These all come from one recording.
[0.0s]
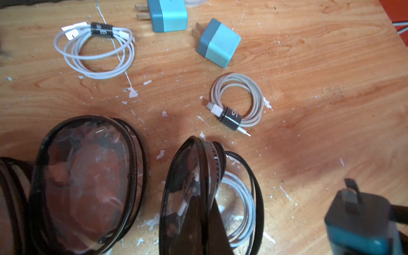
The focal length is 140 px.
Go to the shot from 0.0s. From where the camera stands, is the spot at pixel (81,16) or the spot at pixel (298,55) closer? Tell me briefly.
The spot at pixel (81,16), it seems.
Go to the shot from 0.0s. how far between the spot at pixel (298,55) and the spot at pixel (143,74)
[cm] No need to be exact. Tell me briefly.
Straight line: 24 cm.
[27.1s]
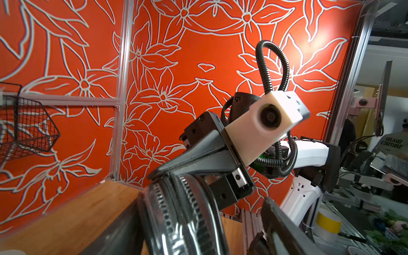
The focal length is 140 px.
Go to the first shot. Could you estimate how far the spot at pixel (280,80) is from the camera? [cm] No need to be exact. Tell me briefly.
21 cm, roughly.
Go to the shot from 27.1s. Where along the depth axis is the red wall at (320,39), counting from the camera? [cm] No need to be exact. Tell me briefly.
Estimated at 58 cm.
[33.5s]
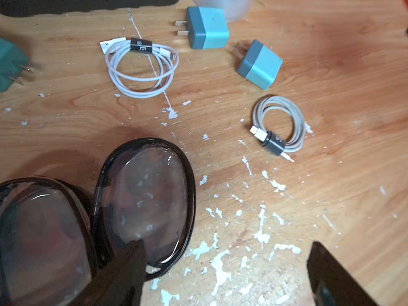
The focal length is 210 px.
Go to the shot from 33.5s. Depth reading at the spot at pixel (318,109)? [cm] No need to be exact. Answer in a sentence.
The depth is 27 cm.
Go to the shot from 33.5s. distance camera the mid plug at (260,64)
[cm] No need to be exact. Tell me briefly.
24 cm from the camera.
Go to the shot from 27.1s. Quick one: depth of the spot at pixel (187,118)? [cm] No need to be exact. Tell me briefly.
73 cm.
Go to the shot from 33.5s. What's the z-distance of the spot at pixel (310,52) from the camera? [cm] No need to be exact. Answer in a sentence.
I'd estimate 29 cm.
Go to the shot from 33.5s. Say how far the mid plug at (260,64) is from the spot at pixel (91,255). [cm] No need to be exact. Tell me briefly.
Estimated: 23 cm.
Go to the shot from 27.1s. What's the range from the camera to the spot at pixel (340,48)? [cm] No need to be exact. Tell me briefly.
Close to 57 cm.
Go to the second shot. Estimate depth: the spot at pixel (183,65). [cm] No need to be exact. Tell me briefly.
Somewhere near 71 cm.
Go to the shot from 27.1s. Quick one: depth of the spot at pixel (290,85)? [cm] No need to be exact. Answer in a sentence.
The camera is 62 cm from the spot at pixel (290,85).
